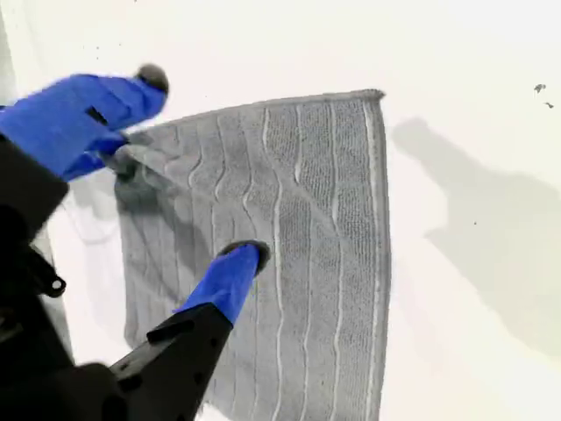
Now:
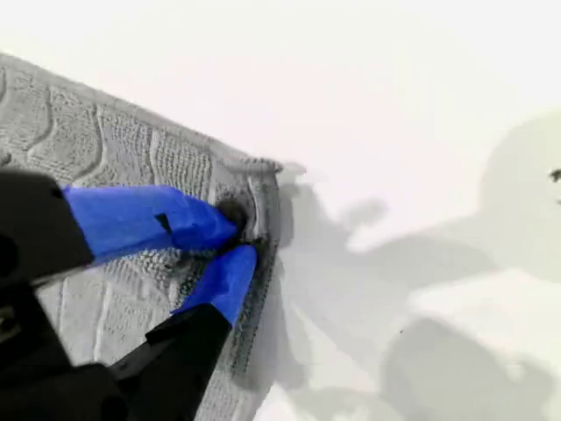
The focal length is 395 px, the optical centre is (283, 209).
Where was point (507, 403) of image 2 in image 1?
out of view
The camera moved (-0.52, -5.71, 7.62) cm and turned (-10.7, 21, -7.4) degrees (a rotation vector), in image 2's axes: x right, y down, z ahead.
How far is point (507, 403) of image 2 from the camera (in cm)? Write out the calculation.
In image 1: out of view, so can't triangulate
Depth ~ 11.7 cm
